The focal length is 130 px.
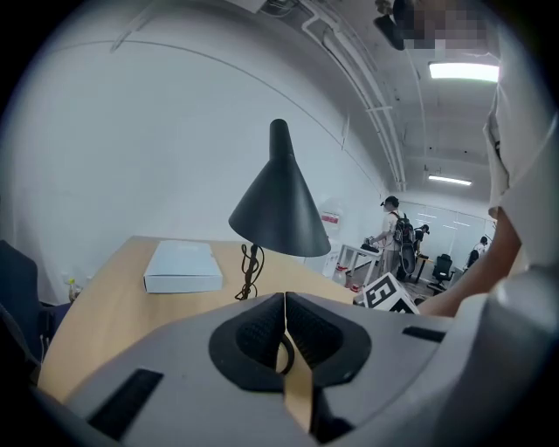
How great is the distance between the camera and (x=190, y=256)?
1.493 ft

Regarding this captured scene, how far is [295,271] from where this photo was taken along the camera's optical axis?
2.276 feet

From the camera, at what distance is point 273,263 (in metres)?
0.739

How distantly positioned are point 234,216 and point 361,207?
2.719m

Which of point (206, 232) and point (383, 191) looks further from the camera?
point (383, 191)

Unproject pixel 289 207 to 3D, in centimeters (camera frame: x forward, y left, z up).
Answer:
(13.9, -0.9, 1.9)

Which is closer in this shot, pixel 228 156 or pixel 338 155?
pixel 228 156

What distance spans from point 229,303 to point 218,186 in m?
0.745

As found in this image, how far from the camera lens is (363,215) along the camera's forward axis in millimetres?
2497

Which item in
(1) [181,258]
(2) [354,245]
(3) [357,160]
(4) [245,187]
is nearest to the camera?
(1) [181,258]

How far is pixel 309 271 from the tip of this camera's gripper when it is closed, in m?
0.654

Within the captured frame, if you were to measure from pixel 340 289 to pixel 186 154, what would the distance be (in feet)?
3.802

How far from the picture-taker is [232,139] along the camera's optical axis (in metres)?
0.805

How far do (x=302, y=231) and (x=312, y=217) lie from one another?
25 mm

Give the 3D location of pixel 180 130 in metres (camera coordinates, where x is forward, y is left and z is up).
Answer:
(0.594, 0.624, 0.588)

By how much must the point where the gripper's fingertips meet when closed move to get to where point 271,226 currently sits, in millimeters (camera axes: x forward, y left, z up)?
(19, 18, 52)

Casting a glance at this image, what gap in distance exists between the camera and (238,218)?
14.3cm

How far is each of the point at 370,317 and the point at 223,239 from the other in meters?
0.996

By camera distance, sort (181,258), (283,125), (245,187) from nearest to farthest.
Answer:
1. (283,125)
2. (181,258)
3. (245,187)

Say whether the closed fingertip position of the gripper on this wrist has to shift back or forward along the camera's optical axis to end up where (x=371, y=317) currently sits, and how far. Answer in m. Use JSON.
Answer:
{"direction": "back", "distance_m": 0.049}

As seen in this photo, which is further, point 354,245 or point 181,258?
point 354,245

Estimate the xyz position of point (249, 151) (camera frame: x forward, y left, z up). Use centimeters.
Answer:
(89.9, 23.8, 55.3)

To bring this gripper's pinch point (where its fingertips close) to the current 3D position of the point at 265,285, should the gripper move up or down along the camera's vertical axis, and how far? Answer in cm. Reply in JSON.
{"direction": "down", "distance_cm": 19.0}

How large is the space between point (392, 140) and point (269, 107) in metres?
2.479

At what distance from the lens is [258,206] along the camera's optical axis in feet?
0.460

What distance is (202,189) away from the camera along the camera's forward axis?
2.540 feet

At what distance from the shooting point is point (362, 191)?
7.399 feet
